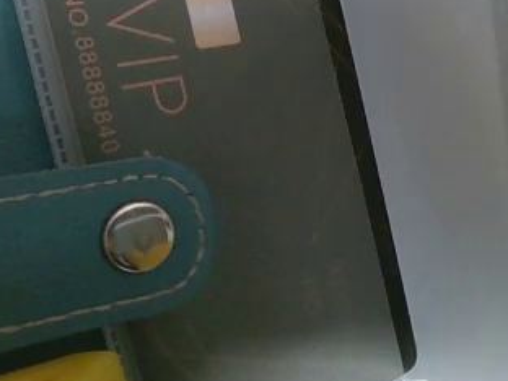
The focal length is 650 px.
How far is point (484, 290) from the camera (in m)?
0.164
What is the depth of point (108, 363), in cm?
8.8
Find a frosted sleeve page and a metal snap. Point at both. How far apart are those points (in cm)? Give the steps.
Frosted sleeve page: pixel (458, 178), depth: about 15.6 cm
Metal snap: pixel (139, 238), depth: about 9.4 cm
Difference in the image plane: about 5.7 cm
Depth difference = 15.6 - 9.4 = 6.2 cm
Straight-line distance = sqrt(difference in the image plane^2 + depth difference^2) = sqrt(5.7^2 + 6.2^2) = 8.4 cm
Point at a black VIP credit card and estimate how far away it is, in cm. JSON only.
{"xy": [256, 162], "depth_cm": 11.4}
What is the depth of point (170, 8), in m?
0.107
